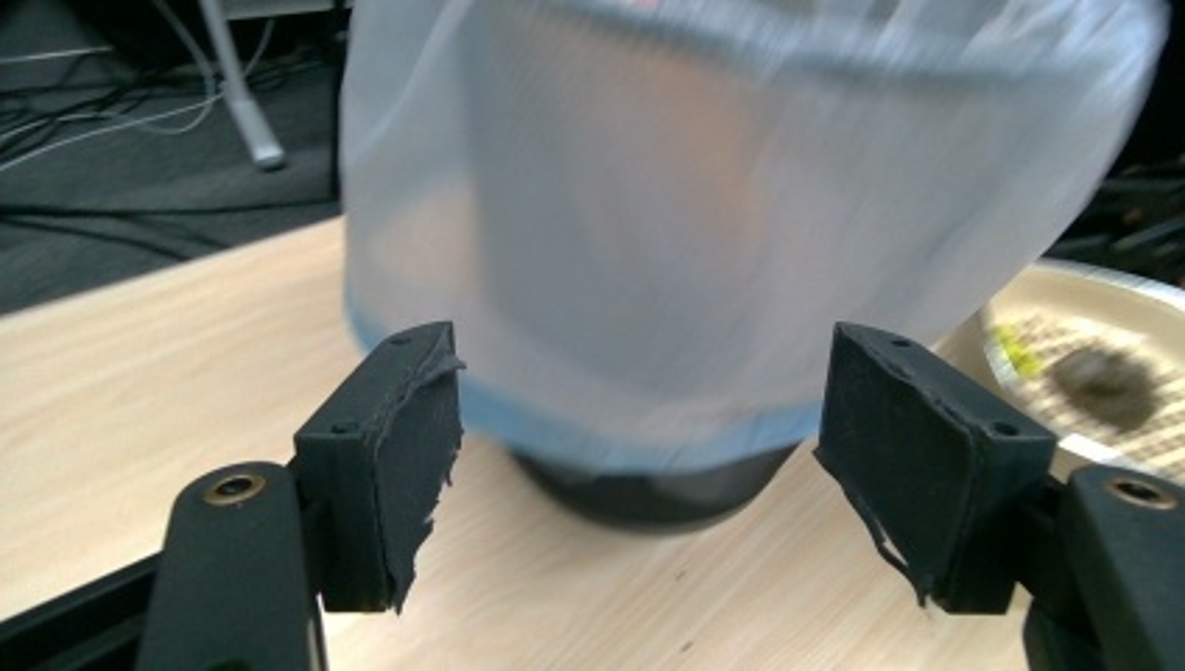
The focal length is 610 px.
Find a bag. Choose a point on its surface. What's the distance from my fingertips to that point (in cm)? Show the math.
Where the fingertips would meet: at (647, 370), depth: about 11.2 cm
Bag: at (725, 211), depth: about 16.6 cm
Forward = object depth - fingertip depth = 16.6 - 11.2 = 5.4 cm
Right of the fingertips: about 2.7 cm
Down from the fingertips: about -4.1 cm
Straight-line distance = sqrt(forward^2 + right^2 + down^2) = sqrt(5.4^2 + 2.7^2 + (-4.1)^2) = 7.3 cm
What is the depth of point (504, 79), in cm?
15.5
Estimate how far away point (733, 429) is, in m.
0.23
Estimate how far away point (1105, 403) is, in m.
0.30
